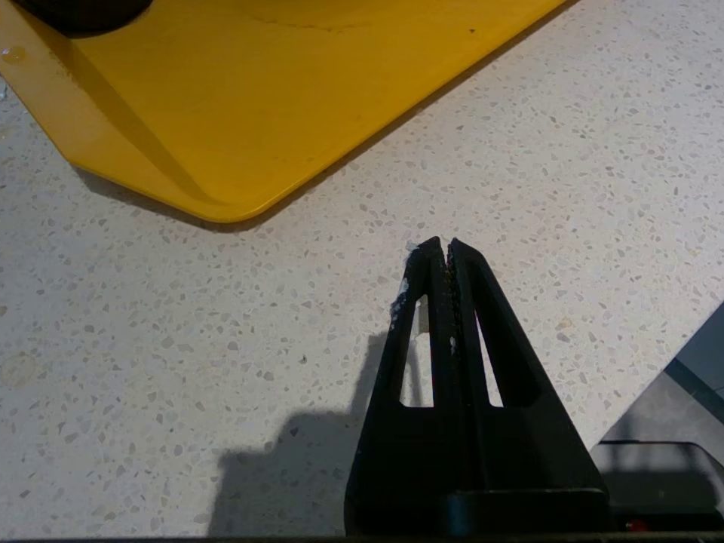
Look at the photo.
How far off is the surface at (96, 320) from whoever took this picture?
A: 35.7cm
B: 22.1cm
C: 8.4cm
D: 13.7cm
Answer: B
Camera-to-surface at (157, 236) range?
A: 8.2cm
B: 4.8cm
C: 13.9cm
D: 23.7cm
Answer: D
In this picture, how far from the camera is the surface at (87, 513)?
A: 18.7cm
B: 9.3cm
Answer: A
Report the depth value at the surface at (692, 310).
A: 39.3cm
B: 20.5cm
C: 75.4cm
Answer: B
I want the one farther from the camera, the surface at (57, 450) or the surface at (245, 47).
A: the surface at (245, 47)
B: the surface at (57, 450)
Answer: A
does the surface at (29, 365) sit further than 10cm away from the lens
A: Yes
B: No
Answer: A
